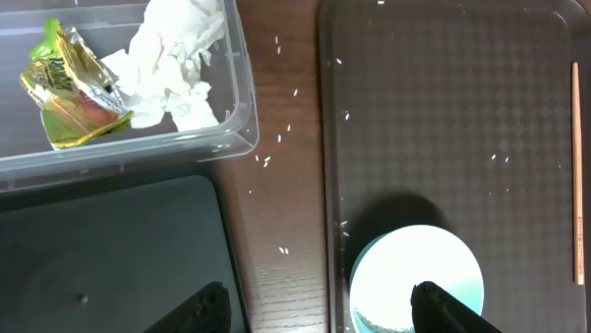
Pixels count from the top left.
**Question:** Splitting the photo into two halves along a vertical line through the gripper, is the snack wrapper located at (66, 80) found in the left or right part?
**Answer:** left

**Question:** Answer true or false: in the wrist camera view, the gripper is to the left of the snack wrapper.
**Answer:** false

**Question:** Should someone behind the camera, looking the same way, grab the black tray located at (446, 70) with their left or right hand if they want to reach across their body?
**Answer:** left

